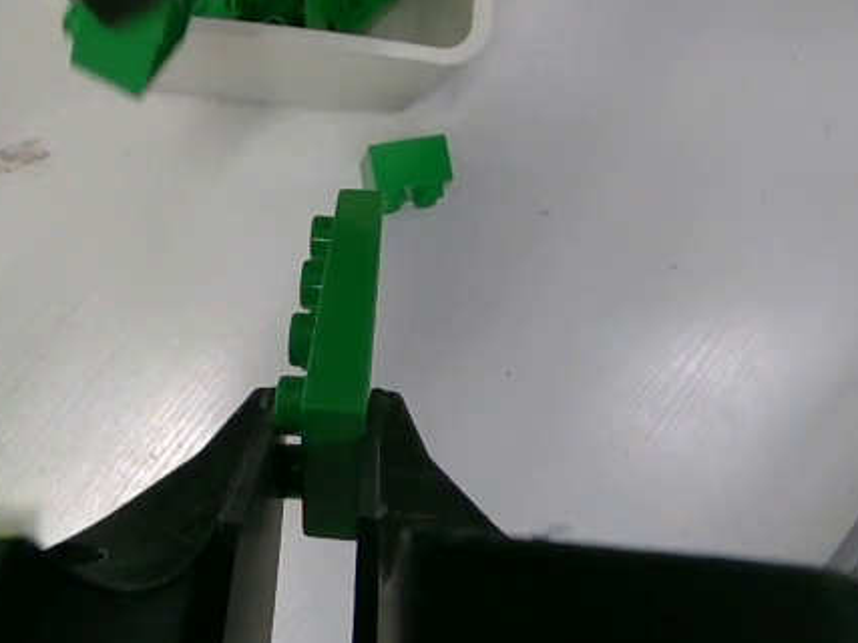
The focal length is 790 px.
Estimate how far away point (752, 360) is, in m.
0.349
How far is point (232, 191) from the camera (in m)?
0.334
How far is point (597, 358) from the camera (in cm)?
34.3
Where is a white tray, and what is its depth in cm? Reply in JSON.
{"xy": [322, 65], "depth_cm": 27.0}
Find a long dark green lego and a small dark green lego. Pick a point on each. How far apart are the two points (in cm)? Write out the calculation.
Long dark green lego: pixel (340, 340), depth ≈ 13.2 cm
Small dark green lego: pixel (410, 167), depth ≈ 31.0 cm
Gap across the image ≈ 7.0 cm
Depth gap = 31.0 − 13.2 = 17.8 cm
Distance = √(gap across the image² + depth gap²) = √(7.0² + 17.8²) = 19.1 cm
